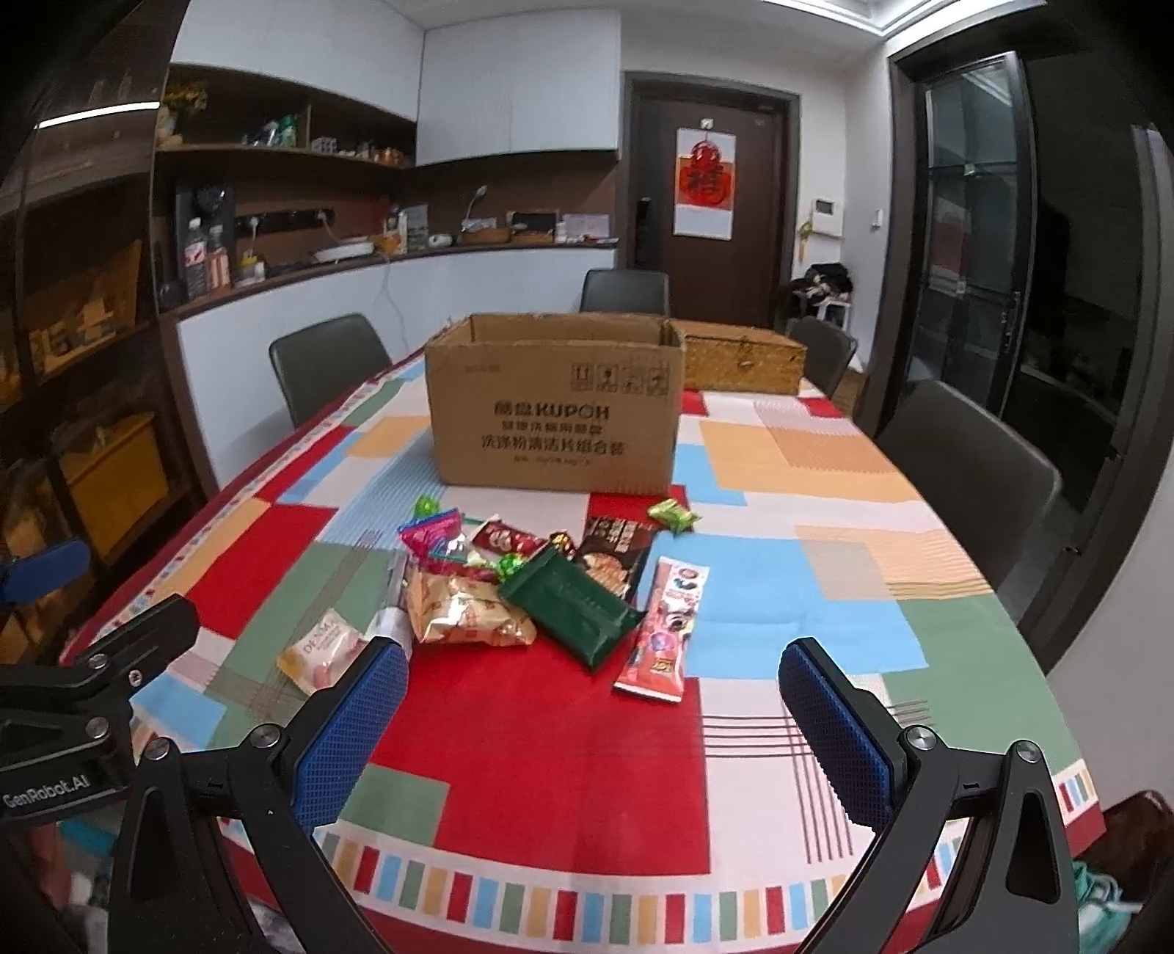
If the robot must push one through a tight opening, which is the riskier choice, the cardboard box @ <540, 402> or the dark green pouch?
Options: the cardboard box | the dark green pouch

the cardboard box

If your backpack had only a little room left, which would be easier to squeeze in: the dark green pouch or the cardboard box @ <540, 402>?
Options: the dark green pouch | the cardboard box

the dark green pouch

